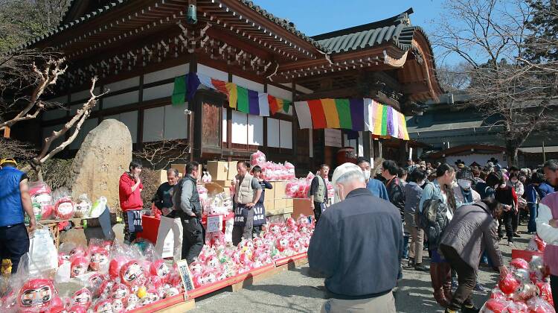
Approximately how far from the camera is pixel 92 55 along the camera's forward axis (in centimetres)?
1059

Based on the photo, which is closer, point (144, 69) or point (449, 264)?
point (449, 264)

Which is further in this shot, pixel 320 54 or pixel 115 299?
pixel 320 54

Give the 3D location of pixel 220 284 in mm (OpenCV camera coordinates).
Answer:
(-776, 1696, 4453)

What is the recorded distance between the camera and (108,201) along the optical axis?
720cm

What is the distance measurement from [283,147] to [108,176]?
5.81 metres

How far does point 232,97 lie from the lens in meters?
9.52

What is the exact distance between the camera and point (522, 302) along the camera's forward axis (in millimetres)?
3377

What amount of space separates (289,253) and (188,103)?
5008 mm

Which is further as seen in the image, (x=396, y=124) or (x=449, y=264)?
(x=396, y=124)

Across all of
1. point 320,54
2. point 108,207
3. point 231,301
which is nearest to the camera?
point 231,301

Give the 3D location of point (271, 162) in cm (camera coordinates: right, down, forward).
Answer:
(-22, 18, 964)

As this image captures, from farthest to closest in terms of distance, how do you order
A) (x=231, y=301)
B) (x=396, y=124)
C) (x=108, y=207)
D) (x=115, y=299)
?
1. (x=396, y=124)
2. (x=108, y=207)
3. (x=231, y=301)
4. (x=115, y=299)

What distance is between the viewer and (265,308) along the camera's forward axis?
4.05 metres

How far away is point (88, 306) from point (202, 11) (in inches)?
242

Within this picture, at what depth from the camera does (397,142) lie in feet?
59.9

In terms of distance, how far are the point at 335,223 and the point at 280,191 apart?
735 cm

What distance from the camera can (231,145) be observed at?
977 centimetres

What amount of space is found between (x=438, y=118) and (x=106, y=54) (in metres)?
24.9

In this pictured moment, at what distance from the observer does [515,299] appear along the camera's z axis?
3.43 metres

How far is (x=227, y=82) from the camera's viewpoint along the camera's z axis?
31.4ft

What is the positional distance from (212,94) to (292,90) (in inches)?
152

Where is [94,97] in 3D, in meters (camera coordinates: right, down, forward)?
(-4.87, -1.56, 8.83)
